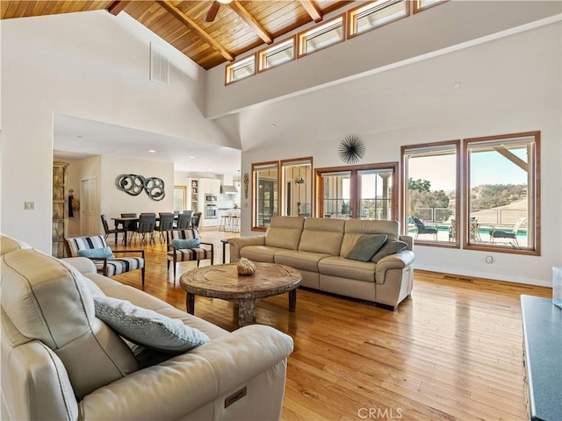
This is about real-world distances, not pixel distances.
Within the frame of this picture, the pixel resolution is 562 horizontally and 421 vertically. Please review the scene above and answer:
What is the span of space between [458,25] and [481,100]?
144cm

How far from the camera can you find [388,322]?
2928 mm

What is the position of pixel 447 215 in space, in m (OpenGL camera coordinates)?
(3.00, -0.09, -5.20)

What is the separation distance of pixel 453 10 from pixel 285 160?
4.42m

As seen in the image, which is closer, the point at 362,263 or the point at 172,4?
the point at 362,263

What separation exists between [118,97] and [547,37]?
6.39m

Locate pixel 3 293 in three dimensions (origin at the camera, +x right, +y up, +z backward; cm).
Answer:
(-91, -27, -95)

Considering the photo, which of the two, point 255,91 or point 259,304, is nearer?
point 259,304

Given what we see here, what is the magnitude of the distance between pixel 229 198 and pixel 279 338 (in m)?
13.7

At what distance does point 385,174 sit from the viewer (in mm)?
5824

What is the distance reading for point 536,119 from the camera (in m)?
4.31

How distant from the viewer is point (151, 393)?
3.00ft

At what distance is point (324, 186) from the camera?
6773 millimetres

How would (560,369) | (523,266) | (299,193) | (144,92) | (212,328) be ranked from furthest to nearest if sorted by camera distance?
(299,193) → (144,92) → (523,266) → (212,328) → (560,369)

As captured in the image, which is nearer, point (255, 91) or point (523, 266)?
point (523, 266)

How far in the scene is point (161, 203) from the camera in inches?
392

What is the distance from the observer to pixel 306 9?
441 cm

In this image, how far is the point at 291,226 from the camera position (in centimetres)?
489

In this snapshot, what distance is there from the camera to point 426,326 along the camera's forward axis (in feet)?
9.26

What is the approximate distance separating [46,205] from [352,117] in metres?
5.42

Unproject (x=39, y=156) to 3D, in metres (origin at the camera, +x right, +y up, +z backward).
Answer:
(-3.67, 0.82, -4.40)

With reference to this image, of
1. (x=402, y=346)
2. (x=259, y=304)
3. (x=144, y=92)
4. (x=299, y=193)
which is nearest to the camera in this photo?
(x=402, y=346)

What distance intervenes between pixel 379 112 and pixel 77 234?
403 inches
